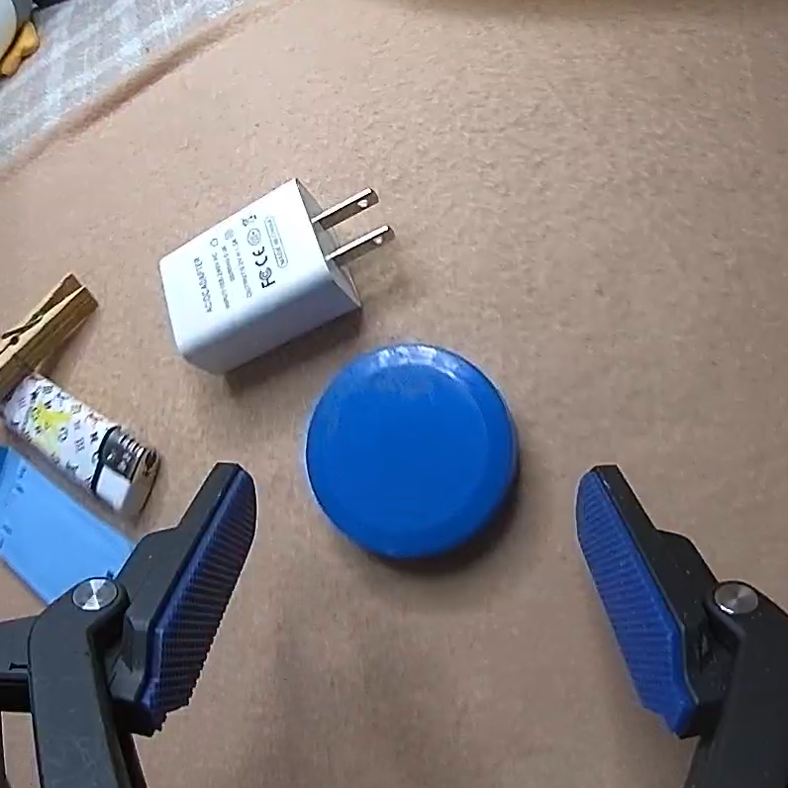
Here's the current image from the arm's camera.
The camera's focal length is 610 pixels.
[request] how wide the blue round lid is, in cm? Round it. Digits only.
[reply] 5
[request] distance camera the charger
In cm, please. Round it. Digits only.
[reply] 15
[request] Measure the wooden clothespin at pixel [55, 319] to the charger at pixel [264, 274], straight line. In cm, please. Round it. Digits only.
[reply] 9
